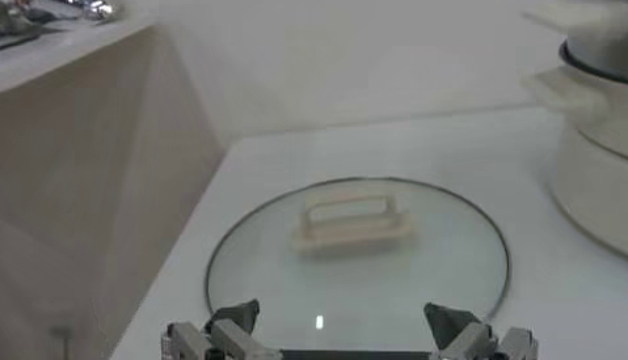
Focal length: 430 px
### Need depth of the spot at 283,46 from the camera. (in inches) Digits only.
25.0

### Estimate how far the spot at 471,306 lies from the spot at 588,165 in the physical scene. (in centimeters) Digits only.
15.7

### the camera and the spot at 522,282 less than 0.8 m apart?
Yes

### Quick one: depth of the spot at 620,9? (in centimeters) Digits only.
28.4

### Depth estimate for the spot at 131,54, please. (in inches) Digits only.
26.0

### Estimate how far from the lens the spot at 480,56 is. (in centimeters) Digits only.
61.8

